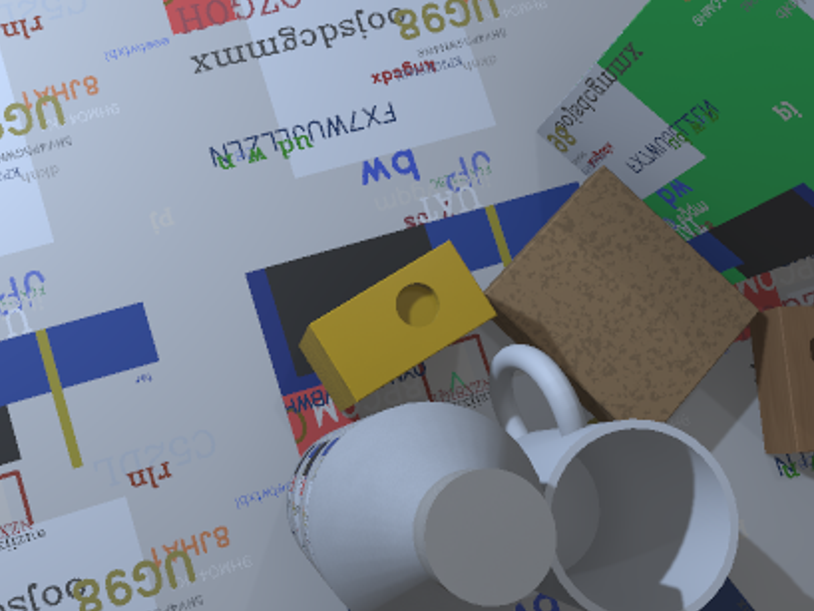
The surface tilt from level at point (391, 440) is 62°.
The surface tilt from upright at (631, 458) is 0°.
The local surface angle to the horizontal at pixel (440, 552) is 1°.
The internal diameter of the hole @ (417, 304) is 0.7 inches.
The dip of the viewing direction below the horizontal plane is 75°.
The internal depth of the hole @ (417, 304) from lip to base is 0.2 inches.
